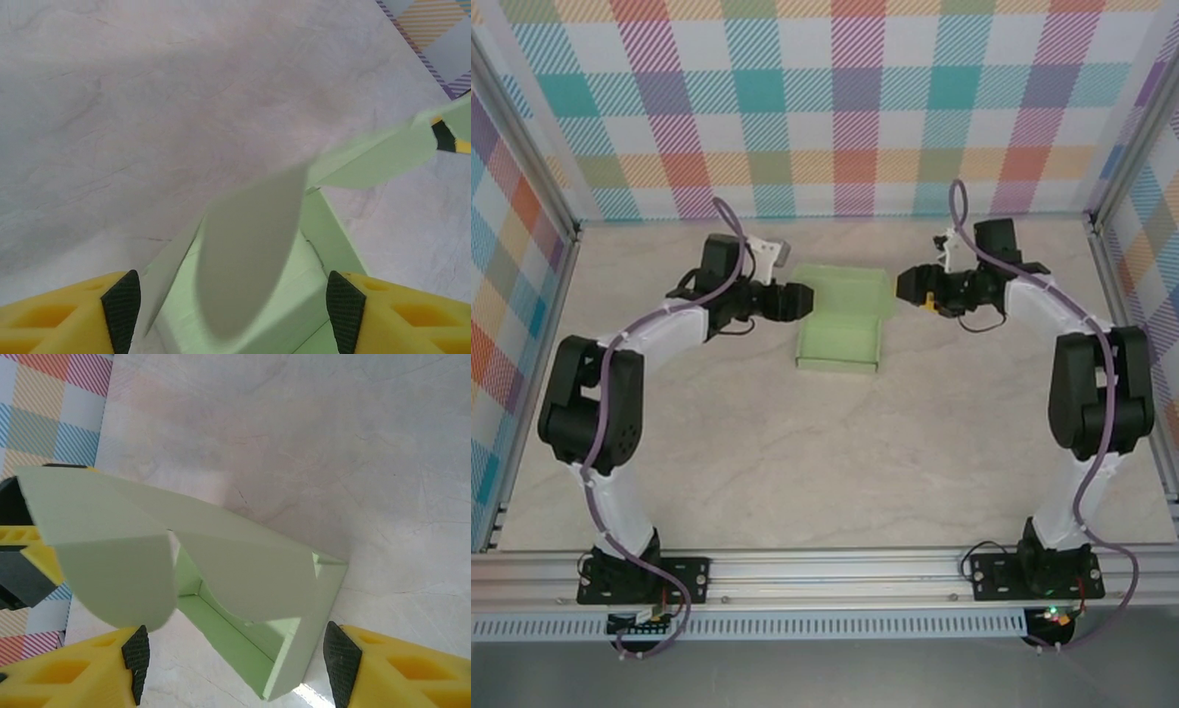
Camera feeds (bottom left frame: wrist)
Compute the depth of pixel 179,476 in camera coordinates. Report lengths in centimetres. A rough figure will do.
around 38cm
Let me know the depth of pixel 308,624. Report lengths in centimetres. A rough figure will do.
around 19cm
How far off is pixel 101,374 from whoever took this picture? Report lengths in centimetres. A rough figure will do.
around 68cm
